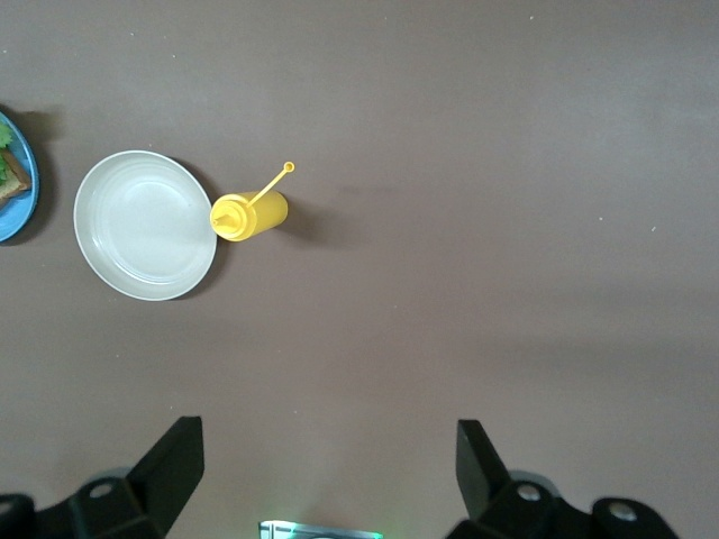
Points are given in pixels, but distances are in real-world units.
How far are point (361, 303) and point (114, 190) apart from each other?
1.194 ft

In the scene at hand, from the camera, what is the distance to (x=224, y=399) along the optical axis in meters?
0.640

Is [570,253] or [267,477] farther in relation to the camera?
[267,477]

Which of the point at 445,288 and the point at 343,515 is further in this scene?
the point at 343,515

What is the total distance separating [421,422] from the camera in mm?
616

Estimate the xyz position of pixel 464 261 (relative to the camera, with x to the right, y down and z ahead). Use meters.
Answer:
(0.131, -0.013, 0.559)

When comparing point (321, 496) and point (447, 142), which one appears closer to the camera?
point (447, 142)

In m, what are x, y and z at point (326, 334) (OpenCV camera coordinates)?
(-0.049, 0.087, 0.600)

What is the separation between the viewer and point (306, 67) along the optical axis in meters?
0.528

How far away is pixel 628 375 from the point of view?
57.2cm

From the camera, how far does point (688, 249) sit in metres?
0.530

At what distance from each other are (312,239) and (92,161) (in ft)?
1.039

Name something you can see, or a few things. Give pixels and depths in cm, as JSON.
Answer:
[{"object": "beige plate", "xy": [146, 225], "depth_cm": 58.5}, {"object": "yellow squeeze bottle", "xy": [253, 213], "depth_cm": 43.9}, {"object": "blue plate", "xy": [20, 198], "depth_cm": 59.5}]

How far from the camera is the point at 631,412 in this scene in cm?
58.3

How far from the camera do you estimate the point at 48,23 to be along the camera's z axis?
54.6 cm

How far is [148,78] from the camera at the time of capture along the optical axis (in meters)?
0.549

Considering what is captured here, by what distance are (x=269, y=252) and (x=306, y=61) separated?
0.244 metres

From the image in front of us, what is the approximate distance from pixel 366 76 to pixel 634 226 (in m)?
0.375
